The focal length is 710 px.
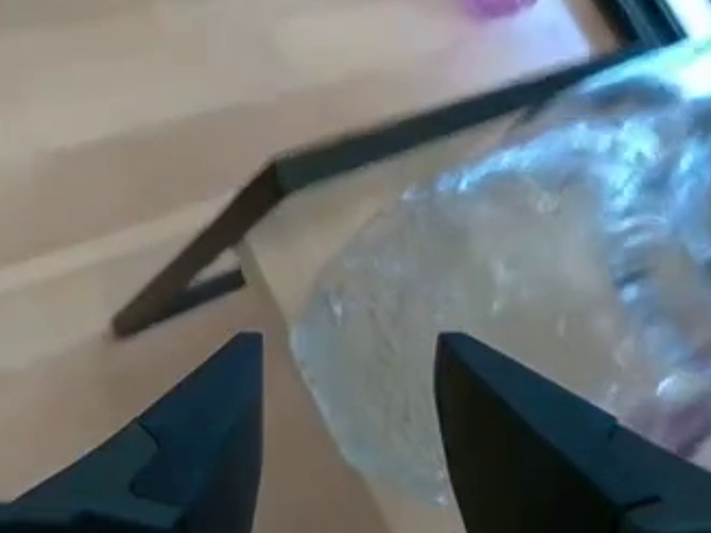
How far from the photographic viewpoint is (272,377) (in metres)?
0.354

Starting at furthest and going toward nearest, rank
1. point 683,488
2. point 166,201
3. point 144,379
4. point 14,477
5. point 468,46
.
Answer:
point 468,46, point 166,201, point 144,379, point 14,477, point 683,488

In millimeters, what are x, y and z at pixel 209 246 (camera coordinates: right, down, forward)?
(-46, -6, 217)

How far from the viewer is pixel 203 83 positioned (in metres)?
0.383

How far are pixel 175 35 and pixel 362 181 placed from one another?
21.1cm

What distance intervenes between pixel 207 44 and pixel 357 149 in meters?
0.238

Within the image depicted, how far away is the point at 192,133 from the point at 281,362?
0.130 meters

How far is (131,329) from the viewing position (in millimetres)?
312

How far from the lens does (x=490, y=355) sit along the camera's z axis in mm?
98

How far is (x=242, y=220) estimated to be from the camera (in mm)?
198

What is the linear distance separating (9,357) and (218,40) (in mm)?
213

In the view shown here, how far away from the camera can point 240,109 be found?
391 mm

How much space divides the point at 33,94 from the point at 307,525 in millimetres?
248

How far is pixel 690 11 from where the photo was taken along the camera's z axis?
0.670 metres

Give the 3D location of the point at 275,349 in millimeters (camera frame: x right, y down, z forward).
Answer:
(-42, 42, 359)

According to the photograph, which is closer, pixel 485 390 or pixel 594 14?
pixel 485 390

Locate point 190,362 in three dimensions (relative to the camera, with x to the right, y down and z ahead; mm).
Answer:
(-80, 46, 334)

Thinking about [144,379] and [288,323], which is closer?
[288,323]

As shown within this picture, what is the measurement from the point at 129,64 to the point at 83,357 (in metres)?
0.159

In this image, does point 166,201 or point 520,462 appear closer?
point 520,462

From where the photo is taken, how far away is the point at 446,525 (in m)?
0.209

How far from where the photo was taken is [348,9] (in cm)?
45.8

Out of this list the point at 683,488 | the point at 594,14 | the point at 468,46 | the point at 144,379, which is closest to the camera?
the point at 683,488
